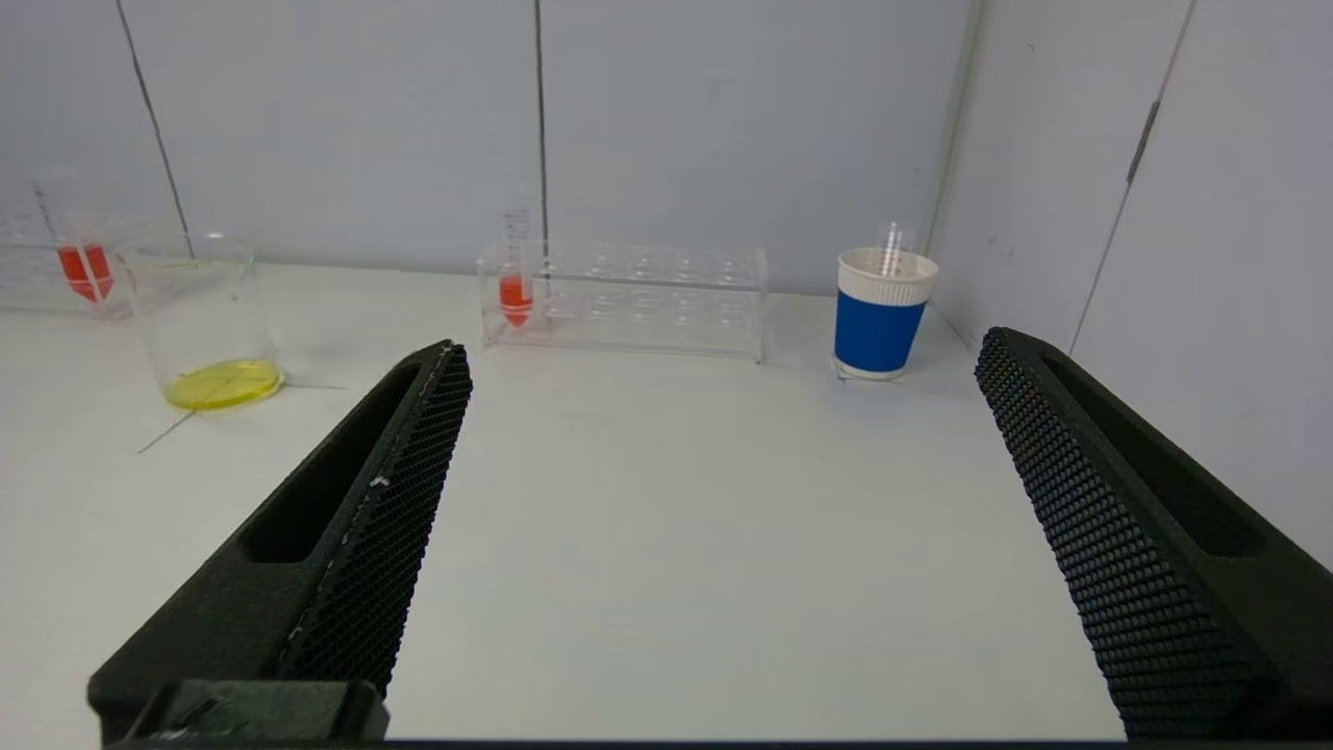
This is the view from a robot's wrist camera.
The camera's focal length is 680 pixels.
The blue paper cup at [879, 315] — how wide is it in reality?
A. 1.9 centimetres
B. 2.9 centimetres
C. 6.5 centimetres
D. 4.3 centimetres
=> C
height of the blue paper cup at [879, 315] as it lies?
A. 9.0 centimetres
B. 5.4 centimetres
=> A
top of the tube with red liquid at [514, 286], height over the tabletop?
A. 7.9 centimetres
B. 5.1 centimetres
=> A
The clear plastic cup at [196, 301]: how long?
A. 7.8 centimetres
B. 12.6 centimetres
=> B
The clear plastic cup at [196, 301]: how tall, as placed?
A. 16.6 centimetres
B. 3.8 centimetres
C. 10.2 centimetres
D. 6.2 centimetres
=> C
